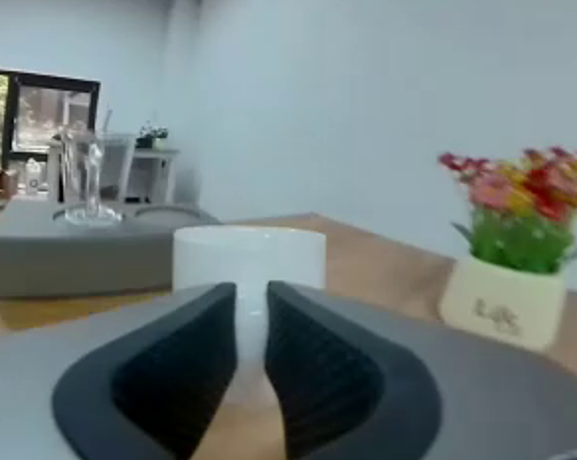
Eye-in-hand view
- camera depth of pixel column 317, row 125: 137 centimetres
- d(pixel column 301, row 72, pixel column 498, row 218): 140 centimetres
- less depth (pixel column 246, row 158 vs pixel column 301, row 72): pixel column 301, row 72
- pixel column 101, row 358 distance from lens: 6 centimetres
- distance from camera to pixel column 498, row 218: 26 centimetres
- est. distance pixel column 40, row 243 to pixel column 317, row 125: 132 centimetres
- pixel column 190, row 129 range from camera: 250 centimetres
